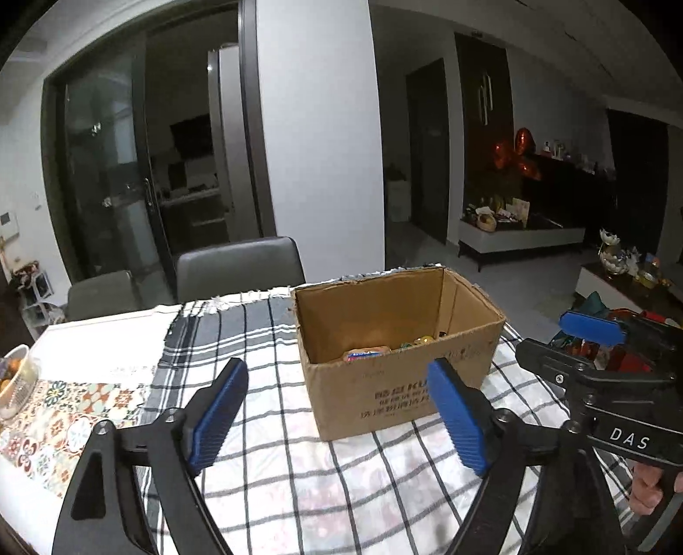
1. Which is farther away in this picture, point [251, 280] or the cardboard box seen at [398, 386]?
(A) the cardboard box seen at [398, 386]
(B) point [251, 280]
B
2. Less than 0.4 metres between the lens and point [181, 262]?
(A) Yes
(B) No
B
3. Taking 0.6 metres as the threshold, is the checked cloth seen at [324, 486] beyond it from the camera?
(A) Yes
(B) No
B
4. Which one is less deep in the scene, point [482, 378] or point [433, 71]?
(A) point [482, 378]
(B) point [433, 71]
A
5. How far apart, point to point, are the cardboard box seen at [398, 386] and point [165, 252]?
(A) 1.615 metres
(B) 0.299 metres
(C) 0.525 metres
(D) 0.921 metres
A
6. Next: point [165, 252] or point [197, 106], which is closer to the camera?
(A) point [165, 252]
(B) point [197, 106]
A
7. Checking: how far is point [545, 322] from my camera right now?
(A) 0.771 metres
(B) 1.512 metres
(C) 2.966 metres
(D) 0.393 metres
B
